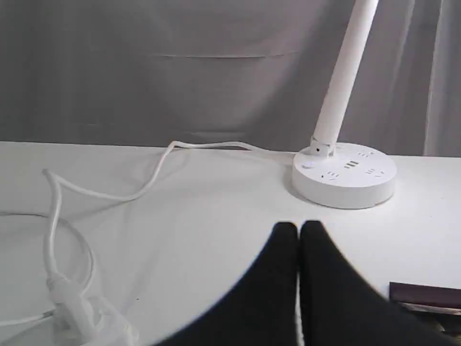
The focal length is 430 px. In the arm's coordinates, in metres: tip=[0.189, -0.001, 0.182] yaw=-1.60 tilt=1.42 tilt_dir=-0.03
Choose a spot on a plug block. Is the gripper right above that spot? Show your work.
Plug block: at (72, 307)
Where the gripper would land: below the image
Gap right in the image ≈ -0.155 m
Gap up in the image ≈ 0.130 m
Image right, in the arm's axes = (cos(yaw), sin(yaw)) = (cos(-1.60), sin(-1.60)) = (-0.029, -1.000)
Image up, in the arm's axes = (-sin(yaw), cos(yaw)) = (1.000, -0.029)
Move = gap right × image right + gap up × image up = -0.155 × (-0.029, -1.000) + 0.130 × (1.000, -0.029) = (0.134, 0.151) m
Target = tip + move = (0.189, -0.001) + (0.134, 0.151) = (0.323, 0.150) m
Length of the move = √(0.134² + 0.151²) = 0.202 m
Lined up (within 0.02 m)? 0.202 ≥ 0.02, so no
